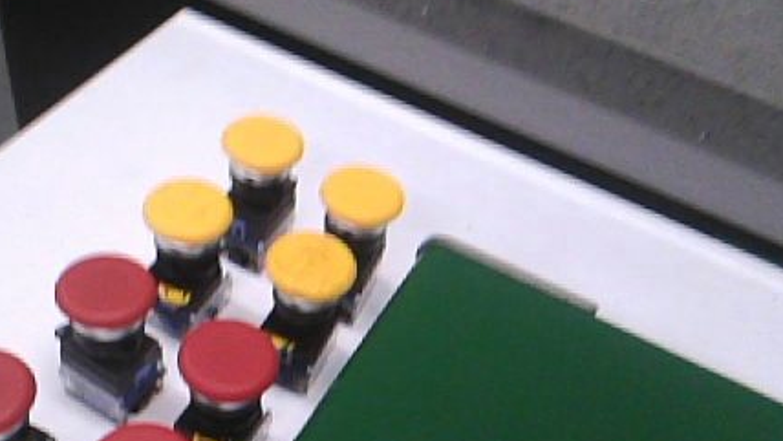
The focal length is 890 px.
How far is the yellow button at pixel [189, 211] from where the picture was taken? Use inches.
15.1 inches.
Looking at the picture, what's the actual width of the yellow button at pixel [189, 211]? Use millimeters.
38 millimeters.
